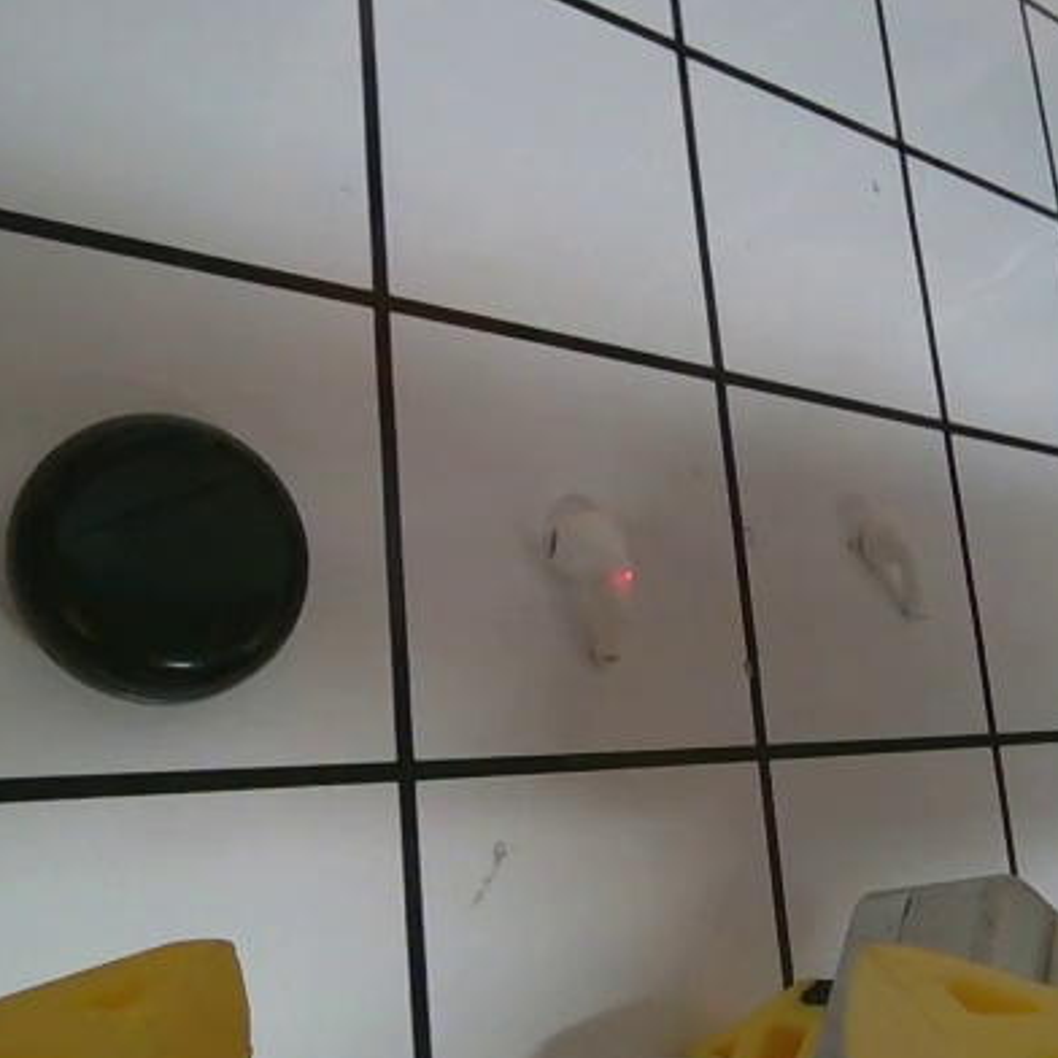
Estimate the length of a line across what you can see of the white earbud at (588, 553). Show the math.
True size ≈ 3.4 cm
Edge pixels: (564, 497), (622, 630)
Size in the image = √((622 − 564)² + (630 − 497)²) = 145 px
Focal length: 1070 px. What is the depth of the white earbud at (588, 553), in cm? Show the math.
Depth = focal length × true size ÷ size in the image = 1070 × 3.4 ÷ 145 = 25.1 cm
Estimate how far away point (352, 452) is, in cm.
21.8
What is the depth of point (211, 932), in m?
0.185
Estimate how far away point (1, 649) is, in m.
0.174
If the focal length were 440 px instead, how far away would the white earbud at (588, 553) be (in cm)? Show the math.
Depth = focal length × true size ÷ size in the image = 440 × 3.4 ÷ 145 = 10.3 cm
